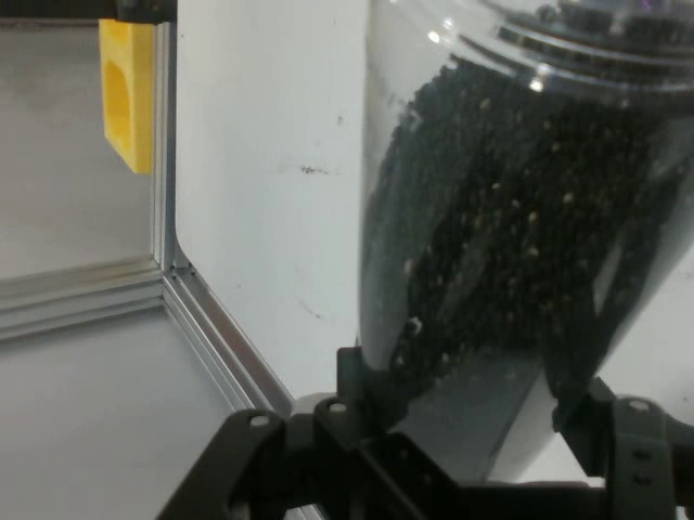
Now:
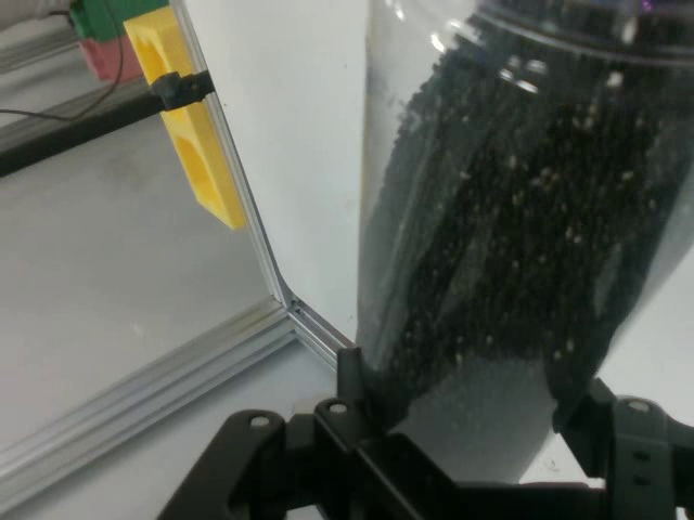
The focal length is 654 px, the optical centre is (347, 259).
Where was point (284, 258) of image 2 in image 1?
[185, 213]
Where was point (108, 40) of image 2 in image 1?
out of view
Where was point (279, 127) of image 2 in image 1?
[235, 72]
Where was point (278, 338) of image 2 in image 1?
[142, 299]
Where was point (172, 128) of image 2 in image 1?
[107, 48]
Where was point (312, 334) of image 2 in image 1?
[183, 304]
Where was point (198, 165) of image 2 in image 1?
[121, 97]
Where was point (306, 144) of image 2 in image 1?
[259, 97]
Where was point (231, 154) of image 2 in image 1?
[163, 95]
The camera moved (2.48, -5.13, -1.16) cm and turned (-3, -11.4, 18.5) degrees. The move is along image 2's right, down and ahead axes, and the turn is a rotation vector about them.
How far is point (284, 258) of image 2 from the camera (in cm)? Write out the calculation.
Match in image 1: (185, 213)
Lens distortion: small
Corrected for the turn = (185, 213) rotated by (3, 11.4, -18.5) degrees = (304, 213)
Shift in y = 213 − 258 = -45 px
Pixels from centre = 213 − 259 = -46 px
Depth = (focal length × move down − pixels from centre × move ahead) / shift = (654 × (-5.13) − (-46) × (-1.16)) / (-45) = (-3355.02 − 53.36) / (-45) = -3408.38 / (-45) = 75.7 cm
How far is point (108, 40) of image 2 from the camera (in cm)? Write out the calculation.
Match in image 1: out of view, so can't triangulate
Depth by eye ≈ 180.8 cm
